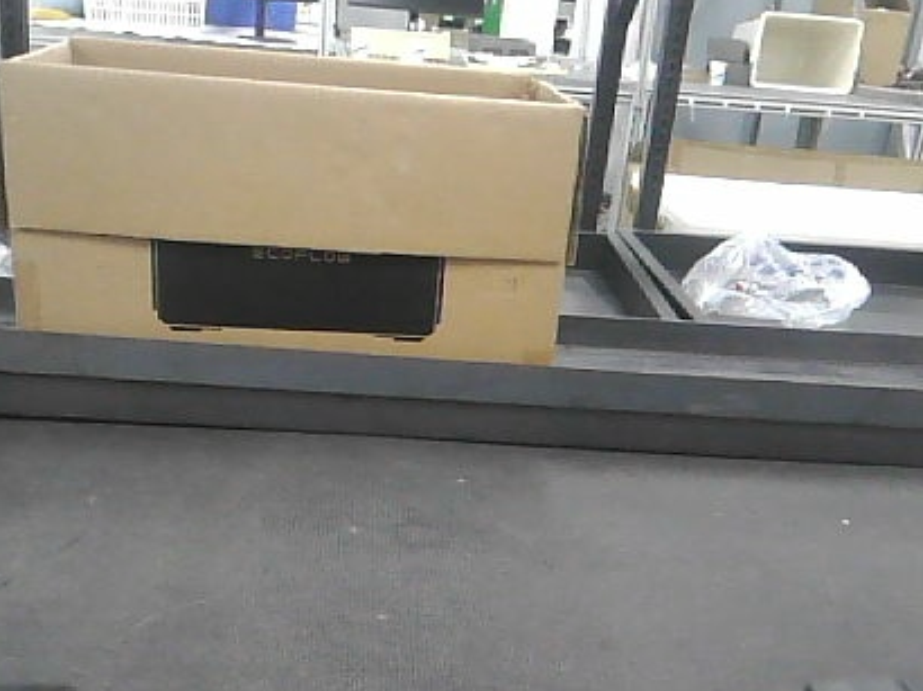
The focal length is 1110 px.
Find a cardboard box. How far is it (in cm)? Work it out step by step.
Position in the image: (194, 183)
Edges: (6, 179), (570, 220)
Size in pixels = √((570 - 6)² + (220 - 179)²) = 565 px
Physical size ≈ 44.6 cm
Depth = focal length · physical size / size in pixels = 1110 · 44.6 / 565 = 87.6 cm
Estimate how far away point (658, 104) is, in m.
1.81
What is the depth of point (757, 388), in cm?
96.0
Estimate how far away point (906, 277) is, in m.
1.96
